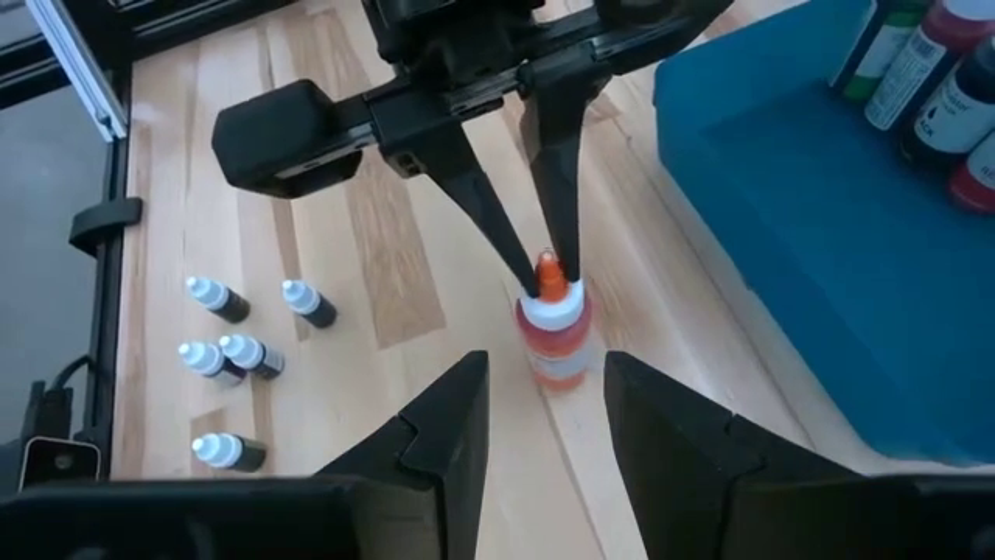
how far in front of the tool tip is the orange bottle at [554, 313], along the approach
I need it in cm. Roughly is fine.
Around 9 cm forward.
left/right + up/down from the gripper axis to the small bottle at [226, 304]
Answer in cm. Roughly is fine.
Move 19 cm left and 7 cm down.
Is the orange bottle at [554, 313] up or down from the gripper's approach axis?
Shift down.
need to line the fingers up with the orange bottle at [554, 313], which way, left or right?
Right, judging by the image.
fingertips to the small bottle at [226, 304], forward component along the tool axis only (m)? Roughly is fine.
About 0.21 m, forward only.
